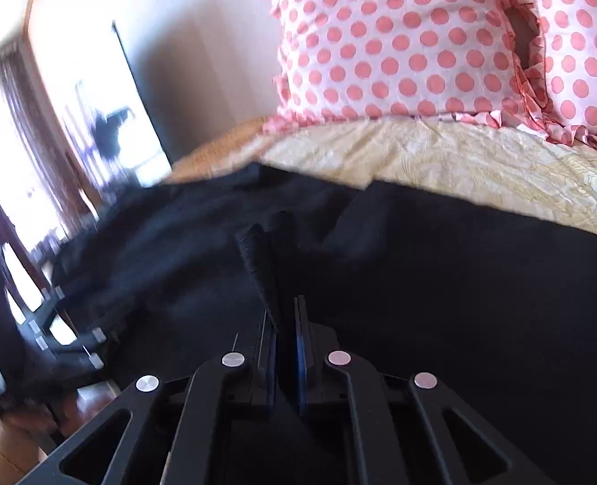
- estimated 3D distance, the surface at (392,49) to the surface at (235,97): 0.53 m
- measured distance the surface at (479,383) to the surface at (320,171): 0.26 m
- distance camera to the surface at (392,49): 0.32 m
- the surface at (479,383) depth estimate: 0.09 m
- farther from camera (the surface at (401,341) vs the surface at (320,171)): The surface at (320,171)
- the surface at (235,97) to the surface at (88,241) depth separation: 0.44 m
